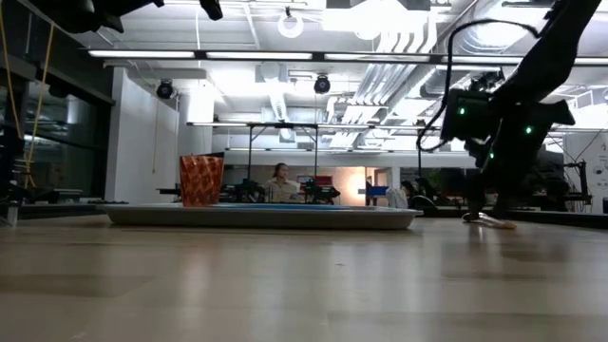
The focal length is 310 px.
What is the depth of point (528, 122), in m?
0.401
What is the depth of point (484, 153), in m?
0.489
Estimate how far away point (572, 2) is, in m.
0.411
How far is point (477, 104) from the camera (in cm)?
42.8
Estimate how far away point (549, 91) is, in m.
0.407
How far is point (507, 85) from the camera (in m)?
0.408
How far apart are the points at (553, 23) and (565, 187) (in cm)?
23.4
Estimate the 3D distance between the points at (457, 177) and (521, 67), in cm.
17.0
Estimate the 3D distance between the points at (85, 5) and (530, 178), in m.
0.684
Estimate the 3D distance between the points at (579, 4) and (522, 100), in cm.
13.3
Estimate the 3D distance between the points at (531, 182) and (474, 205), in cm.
9.3
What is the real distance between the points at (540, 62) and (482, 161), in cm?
16.0
